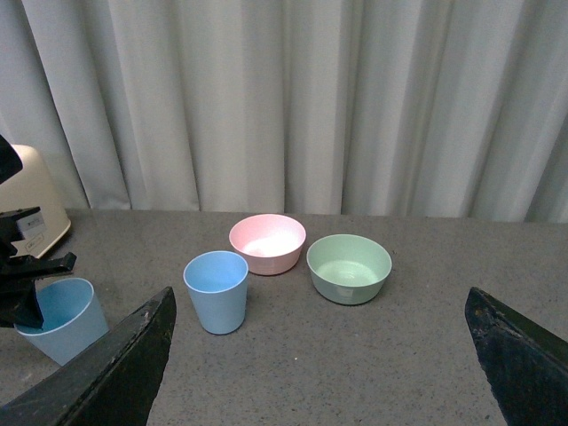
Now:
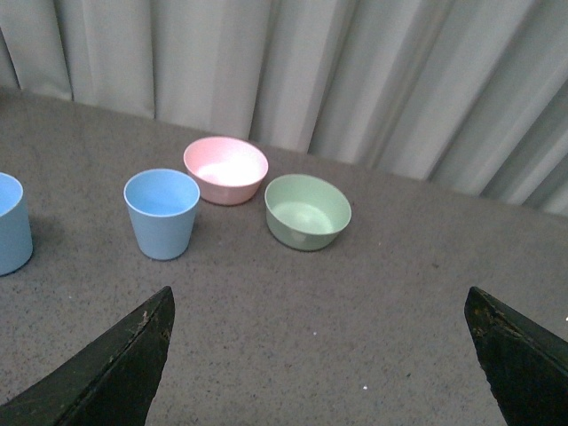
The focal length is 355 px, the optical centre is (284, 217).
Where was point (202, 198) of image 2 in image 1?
[251, 272]
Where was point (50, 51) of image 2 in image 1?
[111, 173]
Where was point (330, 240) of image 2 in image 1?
[377, 290]
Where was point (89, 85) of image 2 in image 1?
[143, 193]
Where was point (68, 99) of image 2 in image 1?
[128, 208]
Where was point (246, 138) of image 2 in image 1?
[282, 212]
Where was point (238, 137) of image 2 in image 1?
[274, 212]
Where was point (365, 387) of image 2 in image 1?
out of view
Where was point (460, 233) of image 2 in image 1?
[510, 262]
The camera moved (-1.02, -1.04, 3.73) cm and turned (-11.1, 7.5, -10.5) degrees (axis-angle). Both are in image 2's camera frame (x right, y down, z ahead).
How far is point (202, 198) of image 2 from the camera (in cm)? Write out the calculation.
In image 1: (251, 272)
Lens distortion: small
Corrected for the turn = (251, 272) rotated by (11.1, -7.5, 10.5) degrees = (201, 192)
Shift in y = 192 - 198 = -6 px, too small to triangulate
Depth ≈ 49.9 cm
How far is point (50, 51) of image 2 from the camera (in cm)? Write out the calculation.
In image 1: (111, 173)
Lens distortion: small
Corrected for the turn = (111, 173) rotated by (11.1, -7.5, 10.5) degrees = (57, 54)
Shift in x = 57 - 50 = 7 px, too small to triangulate
Depth ≈ 55.1 cm
